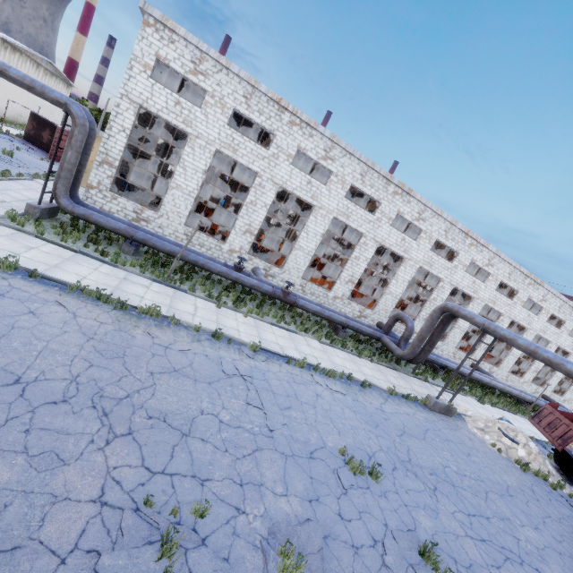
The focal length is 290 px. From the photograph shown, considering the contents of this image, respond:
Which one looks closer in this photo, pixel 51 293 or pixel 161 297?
pixel 51 293

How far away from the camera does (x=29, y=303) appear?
7660 mm

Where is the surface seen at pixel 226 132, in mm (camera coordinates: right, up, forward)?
(-3604, 9295, 17344)

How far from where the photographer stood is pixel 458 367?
14.5 meters

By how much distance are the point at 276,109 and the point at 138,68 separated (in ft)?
25.2

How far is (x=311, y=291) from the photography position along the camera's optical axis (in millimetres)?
22312

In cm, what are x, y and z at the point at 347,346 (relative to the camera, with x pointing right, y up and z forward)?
(383, -378, 1791)

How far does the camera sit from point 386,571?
18.4 feet

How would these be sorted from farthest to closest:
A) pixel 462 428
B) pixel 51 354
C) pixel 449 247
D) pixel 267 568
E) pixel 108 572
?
1. pixel 449 247
2. pixel 462 428
3. pixel 51 354
4. pixel 267 568
5. pixel 108 572

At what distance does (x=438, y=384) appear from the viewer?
1953cm

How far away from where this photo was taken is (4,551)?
3477 millimetres

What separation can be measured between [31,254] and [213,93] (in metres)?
12.8

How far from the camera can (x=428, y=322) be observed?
666 inches

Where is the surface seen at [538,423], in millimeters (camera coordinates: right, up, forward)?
(14006, -7638, 15922)

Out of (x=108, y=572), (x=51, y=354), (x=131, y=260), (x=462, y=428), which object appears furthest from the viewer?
(x=462, y=428)

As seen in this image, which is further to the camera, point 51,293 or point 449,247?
point 449,247

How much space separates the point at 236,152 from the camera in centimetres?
1783

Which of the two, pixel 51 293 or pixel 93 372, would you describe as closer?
pixel 93 372

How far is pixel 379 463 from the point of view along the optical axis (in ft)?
28.3

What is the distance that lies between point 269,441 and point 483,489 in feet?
28.1

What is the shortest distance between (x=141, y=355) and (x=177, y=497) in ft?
13.1

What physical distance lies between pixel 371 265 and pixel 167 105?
113 feet

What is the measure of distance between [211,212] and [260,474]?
2945 centimetres
